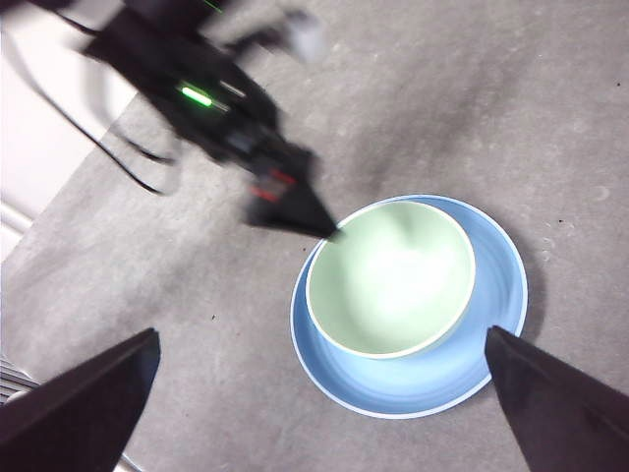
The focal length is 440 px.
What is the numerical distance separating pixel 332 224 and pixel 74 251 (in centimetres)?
49.8

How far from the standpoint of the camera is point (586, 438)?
3.24 inches

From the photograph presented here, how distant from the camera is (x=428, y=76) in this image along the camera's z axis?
53.3 centimetres

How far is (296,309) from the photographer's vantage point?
399 millimetres

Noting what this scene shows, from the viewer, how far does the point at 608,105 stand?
40.7cm

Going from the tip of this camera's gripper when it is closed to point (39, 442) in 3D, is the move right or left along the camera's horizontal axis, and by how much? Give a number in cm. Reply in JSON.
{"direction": "left", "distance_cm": 5.1}

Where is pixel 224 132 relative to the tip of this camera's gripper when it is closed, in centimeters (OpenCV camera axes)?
(-6.5, -9.7, 16.9)

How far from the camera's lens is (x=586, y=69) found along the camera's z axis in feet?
1.44

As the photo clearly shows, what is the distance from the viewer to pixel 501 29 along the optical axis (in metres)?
0.52

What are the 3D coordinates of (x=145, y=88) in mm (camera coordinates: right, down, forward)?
(-113, -94, 285)

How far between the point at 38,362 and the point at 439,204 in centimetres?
52.0

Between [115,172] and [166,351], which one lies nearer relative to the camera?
[166,351]

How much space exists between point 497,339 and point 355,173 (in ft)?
1.30

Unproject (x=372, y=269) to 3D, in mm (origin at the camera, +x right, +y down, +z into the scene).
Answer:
(45, 32, 396)

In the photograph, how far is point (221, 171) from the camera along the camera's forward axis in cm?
61.0

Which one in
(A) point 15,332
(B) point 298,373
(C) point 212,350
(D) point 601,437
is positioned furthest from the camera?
(A) point 15,332

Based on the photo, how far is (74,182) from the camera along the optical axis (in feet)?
2.54

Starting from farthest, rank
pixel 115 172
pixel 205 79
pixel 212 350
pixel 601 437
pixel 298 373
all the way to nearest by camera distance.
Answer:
pixel 115 172 > pixel 212 350 > pixel 298 373 > pixel 205 79 > pixel 601 437

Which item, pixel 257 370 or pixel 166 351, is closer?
pixel 257 370

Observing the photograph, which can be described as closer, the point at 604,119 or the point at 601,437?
the point at 601,437

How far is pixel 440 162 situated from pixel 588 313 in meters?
0.20

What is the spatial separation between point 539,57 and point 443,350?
13.21 inches

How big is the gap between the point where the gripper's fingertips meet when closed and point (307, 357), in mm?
262

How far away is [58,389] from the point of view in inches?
3.44

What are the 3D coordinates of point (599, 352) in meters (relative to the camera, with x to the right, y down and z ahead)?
(0.191, 0.081, 0.307)

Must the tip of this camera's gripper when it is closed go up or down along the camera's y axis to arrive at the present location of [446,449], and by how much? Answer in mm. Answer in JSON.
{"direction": "down", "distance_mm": 123}

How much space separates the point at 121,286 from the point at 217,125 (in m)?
0.36
